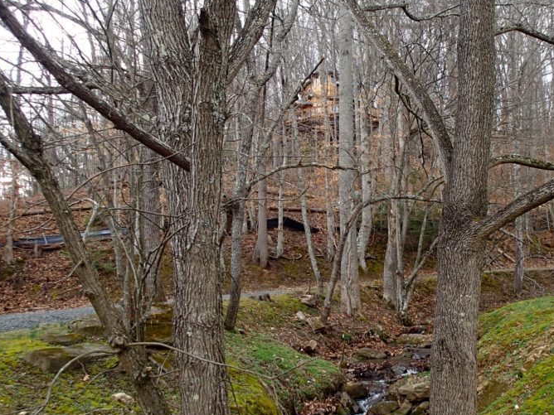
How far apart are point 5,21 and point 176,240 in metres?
1.66

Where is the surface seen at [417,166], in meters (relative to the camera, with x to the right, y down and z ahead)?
(6.69, -1.91, 21.87)

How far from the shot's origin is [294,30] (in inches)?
828

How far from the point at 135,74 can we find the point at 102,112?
1575 millimetres

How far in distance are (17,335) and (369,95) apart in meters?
13.6

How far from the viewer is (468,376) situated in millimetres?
4341

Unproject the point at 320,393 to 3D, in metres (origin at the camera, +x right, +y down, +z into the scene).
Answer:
(0.86, 3.68, 8.94)

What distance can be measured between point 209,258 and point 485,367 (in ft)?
24.7

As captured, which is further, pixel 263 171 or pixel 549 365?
pixel 263 171

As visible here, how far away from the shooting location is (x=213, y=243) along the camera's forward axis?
3.36 m

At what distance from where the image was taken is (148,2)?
3.44 meters

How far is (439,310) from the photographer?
451 centimetres

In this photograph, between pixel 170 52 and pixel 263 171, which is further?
pixel 263 171

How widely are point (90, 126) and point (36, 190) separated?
9867mm

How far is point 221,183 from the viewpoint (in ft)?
11.3

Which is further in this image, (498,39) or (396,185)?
(498,39)

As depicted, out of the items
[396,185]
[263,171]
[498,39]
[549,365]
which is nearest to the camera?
[549,365]

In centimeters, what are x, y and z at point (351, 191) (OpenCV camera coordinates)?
(228, -46, 1414)

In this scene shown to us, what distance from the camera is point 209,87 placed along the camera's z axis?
335 centimetres

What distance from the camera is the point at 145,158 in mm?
6724

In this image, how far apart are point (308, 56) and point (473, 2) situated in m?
20.0

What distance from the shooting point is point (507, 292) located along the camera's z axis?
1983 cm

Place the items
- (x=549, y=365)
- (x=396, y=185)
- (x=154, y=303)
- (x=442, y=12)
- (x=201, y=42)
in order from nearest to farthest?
(x=201, y=42) → (x=442, y=12) → (x=549, y=365) → (x=154, y=303) → (x=396, y=185)
